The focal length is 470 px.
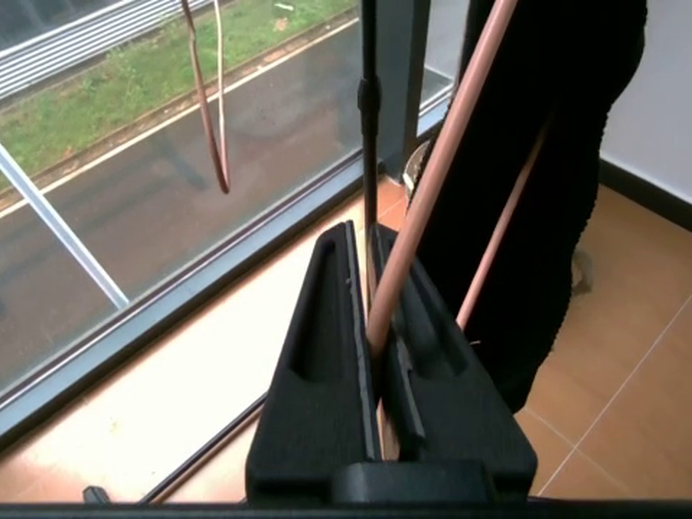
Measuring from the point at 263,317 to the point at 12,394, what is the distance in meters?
0.671

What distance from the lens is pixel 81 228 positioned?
104.4 cm

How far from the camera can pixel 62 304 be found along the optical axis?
3.716 ft

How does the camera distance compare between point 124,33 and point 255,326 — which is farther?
point 255,326

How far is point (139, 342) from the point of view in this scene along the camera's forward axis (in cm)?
129.1

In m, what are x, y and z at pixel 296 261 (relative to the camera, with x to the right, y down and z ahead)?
(-0.159, 0.006, 1.485)

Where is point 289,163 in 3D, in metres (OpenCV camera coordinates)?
(-0.176, -0.294, 1.438)

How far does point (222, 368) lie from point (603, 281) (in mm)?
1124

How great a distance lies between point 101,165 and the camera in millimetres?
983

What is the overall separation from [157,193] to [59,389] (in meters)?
0.576

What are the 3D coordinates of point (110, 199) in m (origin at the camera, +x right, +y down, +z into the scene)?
(-0.540, -0.137, 1.054)

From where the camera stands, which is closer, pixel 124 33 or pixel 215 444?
pixel 124 33

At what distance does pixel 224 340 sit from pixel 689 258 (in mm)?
1397

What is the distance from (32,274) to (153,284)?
0.341 metres

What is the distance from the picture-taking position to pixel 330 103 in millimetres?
1399

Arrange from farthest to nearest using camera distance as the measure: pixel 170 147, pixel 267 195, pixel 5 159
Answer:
pixel 267 195 → pixel 170 147 → pixel 5 159

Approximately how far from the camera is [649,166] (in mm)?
1425

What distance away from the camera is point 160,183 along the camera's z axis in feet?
3.720

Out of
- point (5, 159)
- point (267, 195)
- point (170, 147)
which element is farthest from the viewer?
point (267, 195)

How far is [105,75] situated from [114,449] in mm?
881

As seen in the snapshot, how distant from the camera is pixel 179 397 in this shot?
4.032 ft

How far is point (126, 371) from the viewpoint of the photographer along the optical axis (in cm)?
128.0
